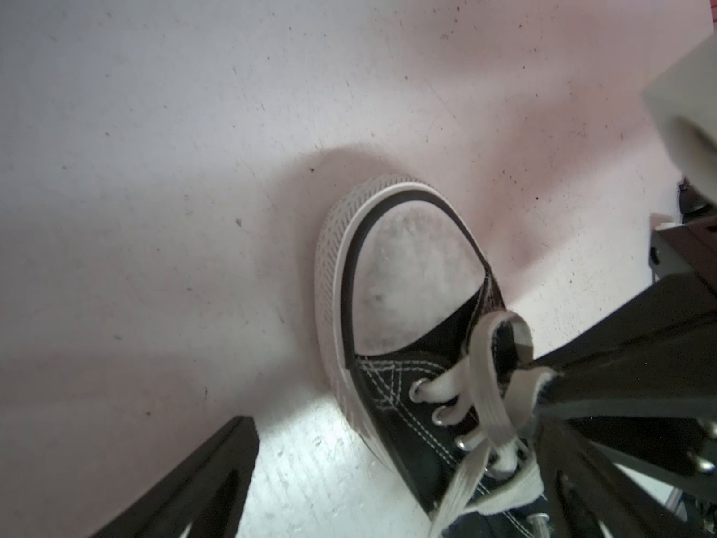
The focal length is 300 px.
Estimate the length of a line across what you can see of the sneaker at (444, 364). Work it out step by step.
Real size ≈ 8.3 cm
Opposite edges: (350, 423), (520, 318)
Size in the image = √((520 - 350)² + (423 - 318)²) = 200 px
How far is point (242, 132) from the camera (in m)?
0.112
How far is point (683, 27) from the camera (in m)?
0.347
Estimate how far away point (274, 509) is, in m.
0.118
